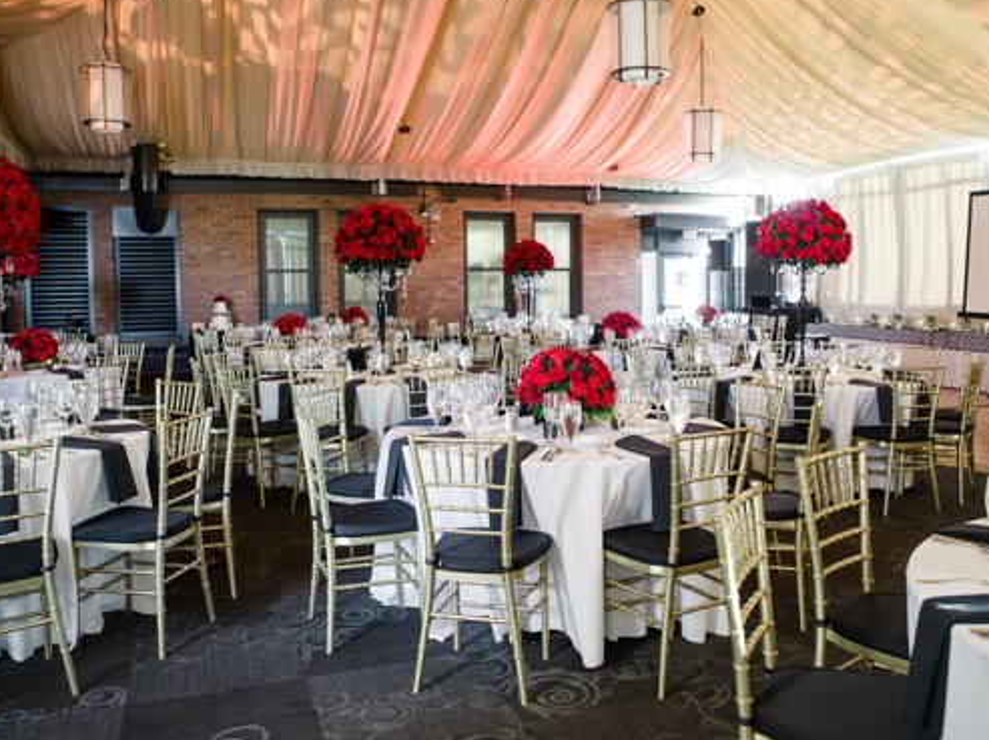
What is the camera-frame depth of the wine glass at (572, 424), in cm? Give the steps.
Opposite edges: (573, 400), (570, 445)
Physical size across the line of sight ≈ 21.3 cm
Size in the image = √((573 - 570)² + (445 - 400)²) = 45 px
Focal length ≈ 870 px
Depth = focal length × physical size / size in the image = 870 × 21.3 / 45 = 411.8 cm
